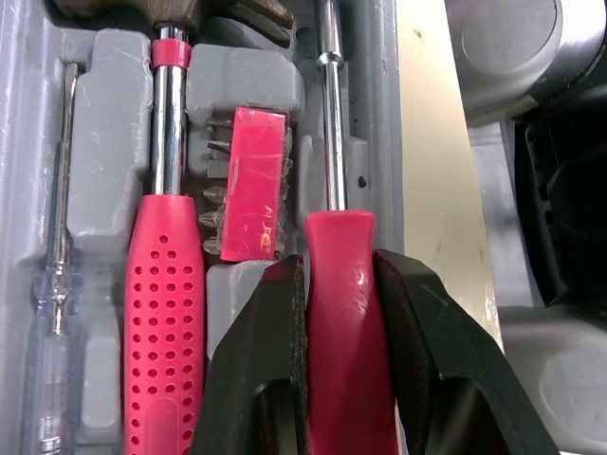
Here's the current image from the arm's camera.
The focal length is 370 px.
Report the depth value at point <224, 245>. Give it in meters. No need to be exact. 0.11 m, roughly.
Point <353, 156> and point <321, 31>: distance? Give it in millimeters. approx 45 mm
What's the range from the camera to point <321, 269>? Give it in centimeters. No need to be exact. Close to 9 cm.
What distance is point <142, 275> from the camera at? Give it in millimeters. 104 mm from the camera.
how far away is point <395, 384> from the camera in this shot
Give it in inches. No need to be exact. It's 3 in away.
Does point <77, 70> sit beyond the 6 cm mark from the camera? yes
